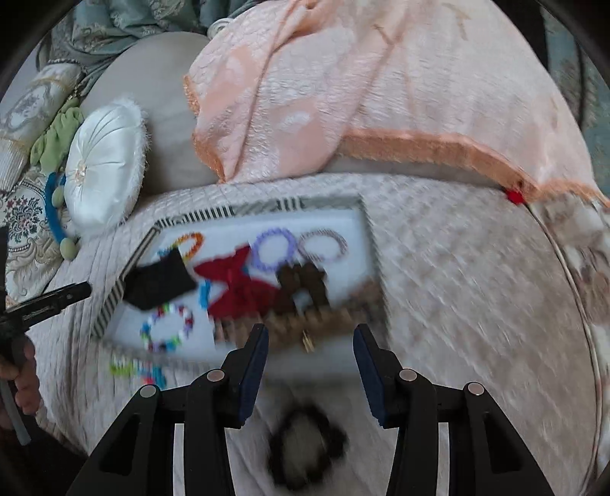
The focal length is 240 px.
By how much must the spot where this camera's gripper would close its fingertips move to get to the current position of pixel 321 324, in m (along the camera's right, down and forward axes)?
(0.011, 0.007, 0.062)

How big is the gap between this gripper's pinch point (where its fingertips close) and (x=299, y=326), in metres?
0.06

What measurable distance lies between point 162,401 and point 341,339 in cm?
15.6

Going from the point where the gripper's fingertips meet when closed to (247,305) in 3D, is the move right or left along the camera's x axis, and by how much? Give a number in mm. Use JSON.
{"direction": "left", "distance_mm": 52}

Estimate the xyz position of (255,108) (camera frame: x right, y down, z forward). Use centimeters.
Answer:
(-9.7, -30.7, 35.7)

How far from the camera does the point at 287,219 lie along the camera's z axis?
0.32 meters

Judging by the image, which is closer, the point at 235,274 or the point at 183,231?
the point at 235,274

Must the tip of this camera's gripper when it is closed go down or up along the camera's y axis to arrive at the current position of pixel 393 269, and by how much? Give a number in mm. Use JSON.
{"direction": "up", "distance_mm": 38}

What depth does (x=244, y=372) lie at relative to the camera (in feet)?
0.26

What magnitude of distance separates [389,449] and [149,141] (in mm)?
706

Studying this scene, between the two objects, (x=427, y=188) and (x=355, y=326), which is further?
(x=427, y=188)

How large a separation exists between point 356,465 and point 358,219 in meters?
0.27

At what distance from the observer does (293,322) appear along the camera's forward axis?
192mm

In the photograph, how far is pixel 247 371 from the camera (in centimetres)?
8.1

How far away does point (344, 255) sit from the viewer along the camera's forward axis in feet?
0.87

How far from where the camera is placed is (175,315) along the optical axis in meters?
0.24

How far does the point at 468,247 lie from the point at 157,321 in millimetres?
394

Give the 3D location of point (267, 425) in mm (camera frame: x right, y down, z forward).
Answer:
(-31, 121, 154)

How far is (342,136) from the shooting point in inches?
13.47

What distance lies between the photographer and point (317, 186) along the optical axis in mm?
389

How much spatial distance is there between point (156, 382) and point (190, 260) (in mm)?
171

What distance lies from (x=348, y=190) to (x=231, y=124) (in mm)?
260

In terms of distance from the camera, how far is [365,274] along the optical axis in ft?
0.79

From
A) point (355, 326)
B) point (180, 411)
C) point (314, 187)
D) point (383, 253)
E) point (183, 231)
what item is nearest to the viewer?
point (180, 411)

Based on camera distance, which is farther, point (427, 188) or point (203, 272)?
point (427, 188)

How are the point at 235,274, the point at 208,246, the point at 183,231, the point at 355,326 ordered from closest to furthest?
1. the point at 355,326
2. the point at 235,274
3. the point at 208,246
4. the point at 183,231

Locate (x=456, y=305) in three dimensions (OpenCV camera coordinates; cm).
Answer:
(15.0, 3.4, 20.1)
